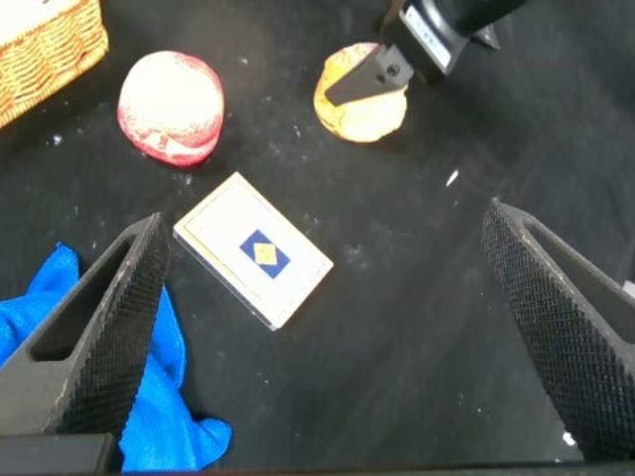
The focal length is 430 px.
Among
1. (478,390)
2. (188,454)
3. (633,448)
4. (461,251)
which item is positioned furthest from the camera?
(461,251)

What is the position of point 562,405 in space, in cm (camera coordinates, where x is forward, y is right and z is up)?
(9.3, 5.2, -3.5)

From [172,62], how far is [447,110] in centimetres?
26.7

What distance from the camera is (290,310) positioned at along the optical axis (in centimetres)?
28.4

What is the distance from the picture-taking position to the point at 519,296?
0.353 ft

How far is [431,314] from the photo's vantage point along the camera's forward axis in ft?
1.121

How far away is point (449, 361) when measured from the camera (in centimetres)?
33.4

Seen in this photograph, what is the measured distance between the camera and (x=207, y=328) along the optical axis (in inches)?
10.92

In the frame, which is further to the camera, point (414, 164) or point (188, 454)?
point (414, 164)

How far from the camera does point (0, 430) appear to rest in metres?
0.060

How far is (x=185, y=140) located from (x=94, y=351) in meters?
0.218

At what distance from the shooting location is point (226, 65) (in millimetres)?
347

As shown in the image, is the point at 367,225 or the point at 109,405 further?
the point at 367,225

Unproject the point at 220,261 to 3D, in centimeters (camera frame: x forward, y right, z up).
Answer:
(27.8, -6.4, -1.5)

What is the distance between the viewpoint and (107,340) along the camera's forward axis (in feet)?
0.258

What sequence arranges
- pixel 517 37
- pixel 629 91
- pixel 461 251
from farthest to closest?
pixel 629 91 > pixel 517 37 > pixel 461 251

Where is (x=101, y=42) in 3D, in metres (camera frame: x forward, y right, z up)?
(0.304, -0.160, 0.144)

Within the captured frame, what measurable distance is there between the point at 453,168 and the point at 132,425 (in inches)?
12.87

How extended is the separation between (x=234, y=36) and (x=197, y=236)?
18.9cm

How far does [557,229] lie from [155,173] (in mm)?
366

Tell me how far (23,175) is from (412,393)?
1.006 ft

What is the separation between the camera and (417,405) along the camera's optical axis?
1.026ft
